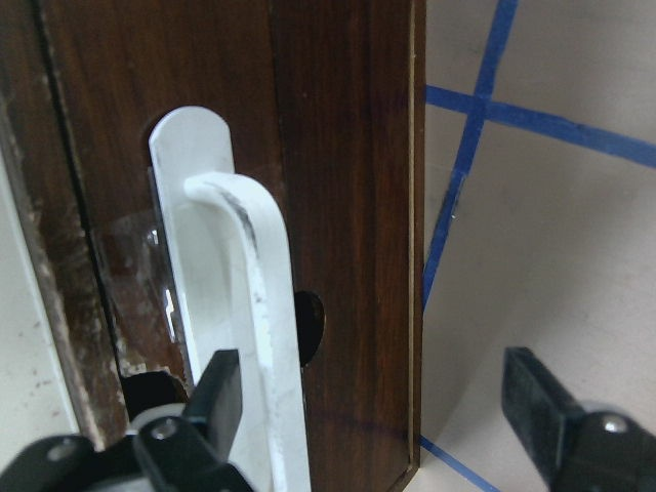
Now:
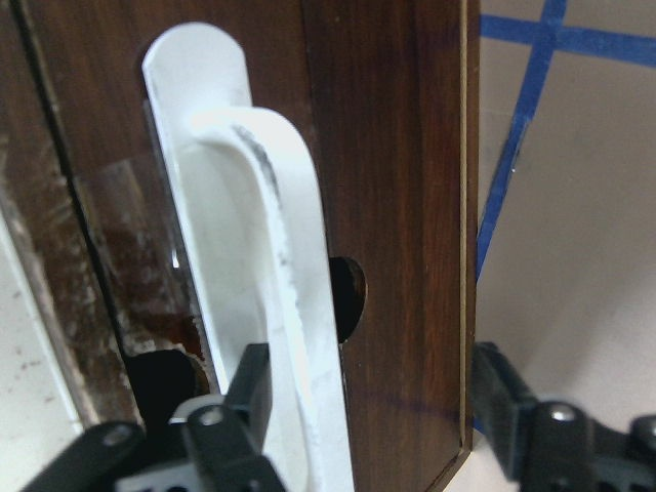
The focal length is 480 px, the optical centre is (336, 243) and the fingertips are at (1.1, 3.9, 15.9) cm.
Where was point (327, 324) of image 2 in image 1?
[291, 350]
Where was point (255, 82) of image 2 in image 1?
[237, 150]
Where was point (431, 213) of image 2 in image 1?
[382, 252]
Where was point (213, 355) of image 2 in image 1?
[194, 376]
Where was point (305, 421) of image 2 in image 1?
[271, 434]
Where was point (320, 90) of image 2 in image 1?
[289, 153]
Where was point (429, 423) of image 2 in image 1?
[380, 441]
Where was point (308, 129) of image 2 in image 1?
[278, 185]
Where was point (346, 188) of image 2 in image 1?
[310, 233]
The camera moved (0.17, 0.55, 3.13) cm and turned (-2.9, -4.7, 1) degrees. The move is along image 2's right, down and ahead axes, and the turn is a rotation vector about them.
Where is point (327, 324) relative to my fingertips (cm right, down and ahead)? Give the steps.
Same point in image 1: (291, 350)
Lens distortion: small
Without the rotation = (291, 350) rotated by (2.9, 4.7, -1) degrees = (332, 325)
Parallax in x = 332 − 327 = 5 px, too small to triangulate
Depth ≈ 13.3 cm
Right of the camera = (x − centre x) × depth ÷ focal length = (327 − 336) × 13.3 ÷ 480 = -0.2 cm
Down from the camera = (y − centre y) × depth ÷ focal length = (324 − 243) × 13.3 ÷ 480 = 2.2 cm
From the fingertips = (right, down, depth) − fingertips = (-0.2, 2.2, 13.3) − (1.1, 3.9, 15.9) = (-1.3, -1.7, -2.6) cm
Between the fingers? no
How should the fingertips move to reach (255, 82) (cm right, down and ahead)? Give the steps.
Same point in image 1: (237, 150)
Lens distortion: small
Without the rotation = (237, 150) rotated by (2.9, 4.7, -1) degrees = (275, 127)
Parallax in y = 127 − 82 = 45 px
Pixels from centre = 127 − 243 = -116 px
Depth = (focal length × move down − pixels from centre × move ahead) ÷ parallax = (480 × 0.55 − (-116) × 3.13) ÷ 45 = (264 − (-363.08)) ÷ 45 = 627.08 ÷ 45 = 13.9 cm
Right of the camera = (x − centre x) × depth ÷ focal length = (255 − 336) × 13.9 ÷ 480 = -2.3 cm
Down from the camera = (y − centre y) × depth ÷ focal length = (82 − 243) × 13.9 ÷ 480 = -4.7 cm
From the fingertips = (right, down, depth) − fingertips = (-2.3, -4.7, 13.9) − (1.1, 3.9, 15.9) = (-3.4, -8.6, -2.0) cm
Between the fingers? no
